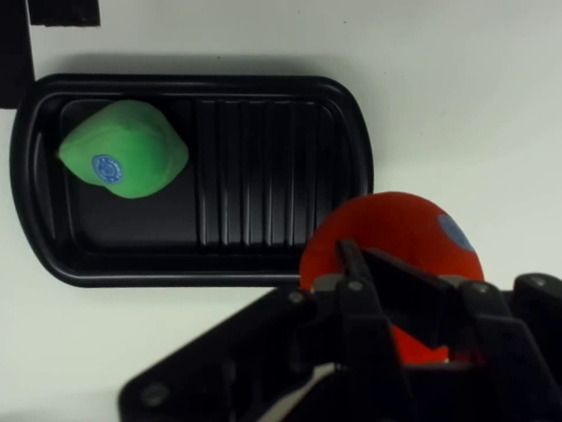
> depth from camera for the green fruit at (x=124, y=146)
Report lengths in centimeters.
Roughly 26.4 centimeters.
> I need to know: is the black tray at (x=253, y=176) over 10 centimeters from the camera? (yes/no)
Yes
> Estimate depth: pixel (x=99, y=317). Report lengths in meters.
Roughly 0.360 meters.
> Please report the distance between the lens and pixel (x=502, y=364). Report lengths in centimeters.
Roughly 8.5 centimeters.
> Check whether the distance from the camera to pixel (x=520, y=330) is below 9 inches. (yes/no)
Yes
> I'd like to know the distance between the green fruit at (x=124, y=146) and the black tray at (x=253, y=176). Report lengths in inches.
approx 4.0 inches
